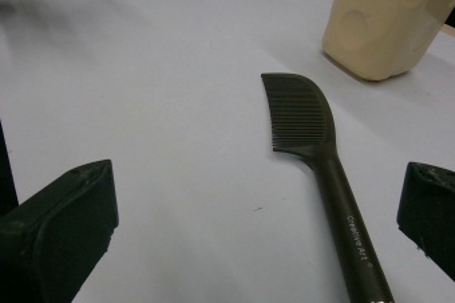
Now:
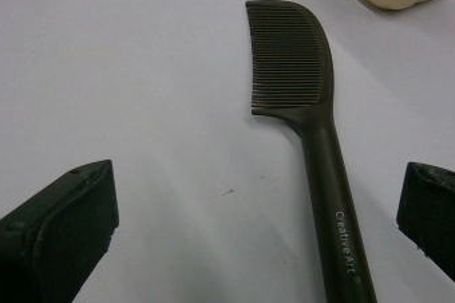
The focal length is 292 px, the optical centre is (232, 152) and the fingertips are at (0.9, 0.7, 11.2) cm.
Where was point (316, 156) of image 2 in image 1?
[327, 179]
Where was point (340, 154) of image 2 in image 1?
[346, 178]
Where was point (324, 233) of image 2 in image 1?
[339, 234]
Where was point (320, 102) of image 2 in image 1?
[325, 142]
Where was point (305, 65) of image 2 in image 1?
[311, 116]
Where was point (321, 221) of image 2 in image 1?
[335, 224]
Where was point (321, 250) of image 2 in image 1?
[338, 247]
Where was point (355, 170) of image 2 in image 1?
[359, 194]
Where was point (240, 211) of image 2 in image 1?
[268, 223]
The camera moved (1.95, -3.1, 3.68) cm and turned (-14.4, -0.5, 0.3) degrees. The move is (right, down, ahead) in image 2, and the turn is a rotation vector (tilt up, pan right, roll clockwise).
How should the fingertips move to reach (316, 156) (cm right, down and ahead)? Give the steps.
In image 1: (327, 179)
Lens distortion: small
With the camera's turn undone = (327, 179) rotated by (14.4, 0.5, -0.3) degrees = (331, 105)
Shift in y = 105 - 156 = -51 px
Pixels from centre = 105 - 152 = -47 px
Depth = (focal length × move down - pixels from centre × move ahead) / shift = (292 × (-3.1) - (-47) × 3.68) / (-51) = (-905.2 - (-172.96)) / (-51) = -732.24 / (-51) = 14.4 cm
Right of the camera = (x - centre x) × depth / focal length = (316 - 232) × 14.4 / 292 = 4.1 cm
Down from the camera = (y - centre y) × depth / focal length = (156 - 152) × 14.4 / 292 = 0.2 cm
Offset = (right, down, depth) - fingertips = (4.1, 0.2, 14.4) - (0.9, 0.7, 11.2) = (3.2, -0.5, 3.2) cm
Between the fingers? no
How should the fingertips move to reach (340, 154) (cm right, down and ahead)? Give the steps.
In image 1: (346, 178)
Lens distortion: small
With the camera's turn undone = (346, 178) rotated by (14.4, 0.5, -0.3) degrees = (350, 103)
Shift in y = 103 - 154 = -51 px
Pixels from centre = 103 - 152 = -49 px
Depth = (focal length × move down - pixels from centre × move ahead) / shift = (292 × (-3.1) - (-49) × 3.68) / (-51) = (-905.2 - (-180.32)) / (-51) = -724.88 / (-51) = 14.2 cm
Right of the camera = (x - centre x) × depth / focal length = (340 - 232) × 14.2 / 292 = 5.3 cm
Down from the camera = (y - centre y) × depth / focal length = (154 - 152) × 14.2 / 292 = 0.1 cm
Offset = (right, down, depth) - fingertips = (5.3, 0.1, 14.2) - (0.9, 0.7, 11.2) = (4.4, -0.6, 3.0) cm
Between the fingers? no
